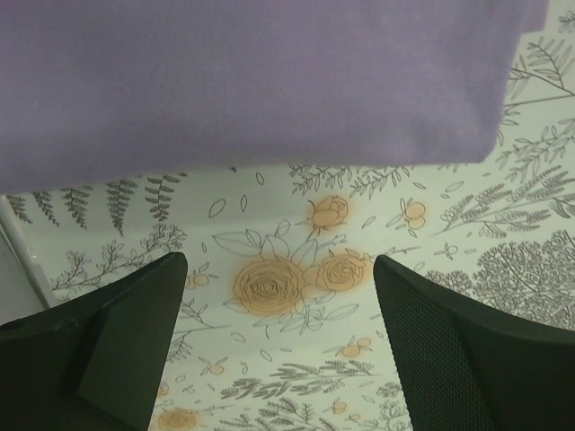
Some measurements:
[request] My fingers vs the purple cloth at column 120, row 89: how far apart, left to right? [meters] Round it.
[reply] 0.06 m to the left
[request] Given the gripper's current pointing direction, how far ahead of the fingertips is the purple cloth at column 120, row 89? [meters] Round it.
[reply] Approx. 0.05 m
